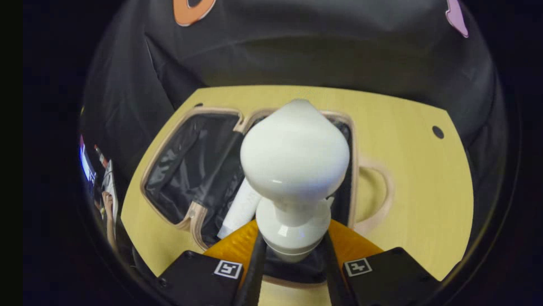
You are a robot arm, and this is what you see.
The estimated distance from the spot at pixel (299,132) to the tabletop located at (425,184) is 0.371 meters.
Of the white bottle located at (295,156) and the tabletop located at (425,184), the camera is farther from the tabletop.
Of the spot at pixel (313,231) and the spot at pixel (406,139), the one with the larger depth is the spot at pixel (406,139).
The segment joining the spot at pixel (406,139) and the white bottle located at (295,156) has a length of 0.425 meters.
